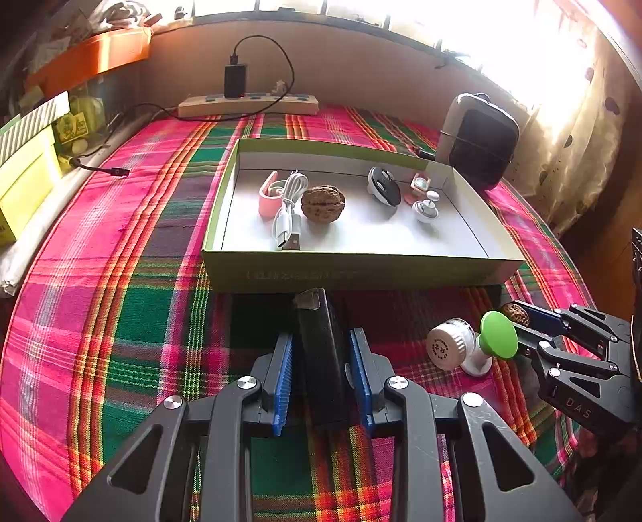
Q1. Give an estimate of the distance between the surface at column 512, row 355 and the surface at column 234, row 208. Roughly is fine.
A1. approx 22 centimeters

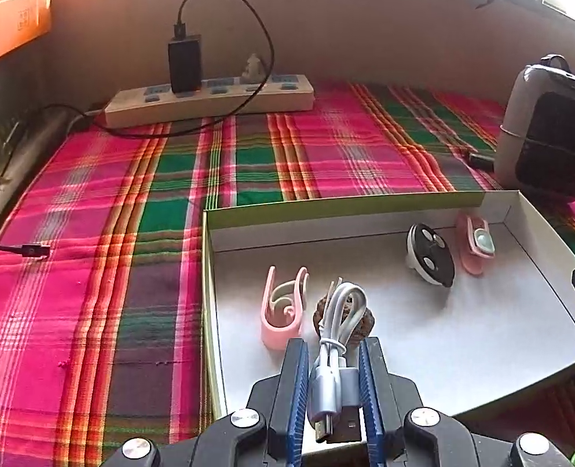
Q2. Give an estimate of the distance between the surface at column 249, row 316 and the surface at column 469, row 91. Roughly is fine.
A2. approx 57 centimeters

